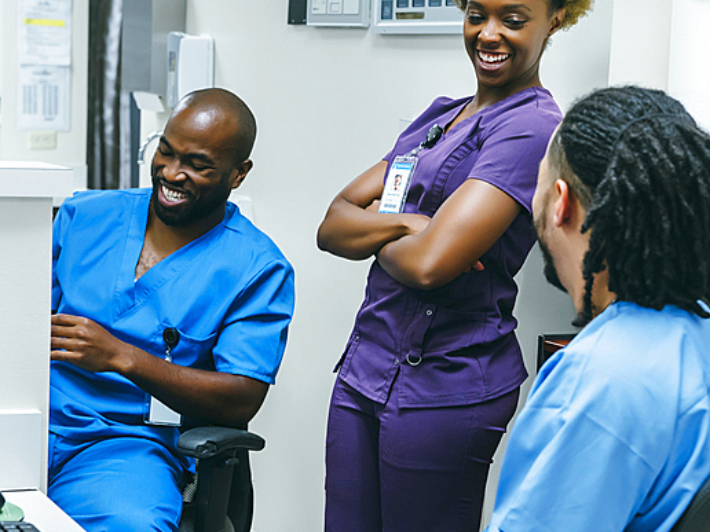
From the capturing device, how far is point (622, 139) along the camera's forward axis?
1.34 metres

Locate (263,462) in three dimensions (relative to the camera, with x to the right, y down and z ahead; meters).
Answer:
(-0.27, 0.59, 3.60)

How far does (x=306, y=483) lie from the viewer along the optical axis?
3.31 meters

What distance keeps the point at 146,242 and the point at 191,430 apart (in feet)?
1.31

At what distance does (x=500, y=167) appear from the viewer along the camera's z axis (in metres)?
2.06

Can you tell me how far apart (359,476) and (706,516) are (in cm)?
115

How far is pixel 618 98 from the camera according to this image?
55.5 inches

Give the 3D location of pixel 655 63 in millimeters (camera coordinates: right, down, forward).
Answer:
(543, -366, 2261)

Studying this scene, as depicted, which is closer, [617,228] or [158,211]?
[617,228]

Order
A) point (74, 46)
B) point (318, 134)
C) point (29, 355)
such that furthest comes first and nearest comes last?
point (74, 46) > point (318, 134) > point (29, 355)

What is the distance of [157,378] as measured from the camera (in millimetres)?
2070

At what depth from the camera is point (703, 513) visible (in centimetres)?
114

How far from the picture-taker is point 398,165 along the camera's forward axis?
2283 mm

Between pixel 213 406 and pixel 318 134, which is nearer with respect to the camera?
pixel 213 406

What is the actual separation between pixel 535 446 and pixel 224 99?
1287 mm

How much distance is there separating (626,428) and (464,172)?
99cm

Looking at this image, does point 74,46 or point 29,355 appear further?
point 74,46

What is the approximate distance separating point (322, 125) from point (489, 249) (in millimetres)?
1208

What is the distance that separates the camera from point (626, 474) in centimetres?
121

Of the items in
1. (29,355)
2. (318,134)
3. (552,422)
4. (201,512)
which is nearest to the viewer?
(552,422)

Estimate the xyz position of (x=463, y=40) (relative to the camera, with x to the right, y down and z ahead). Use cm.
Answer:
(23, -49, 269)

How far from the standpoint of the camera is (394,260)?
2124mm

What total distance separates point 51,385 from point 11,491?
505mm
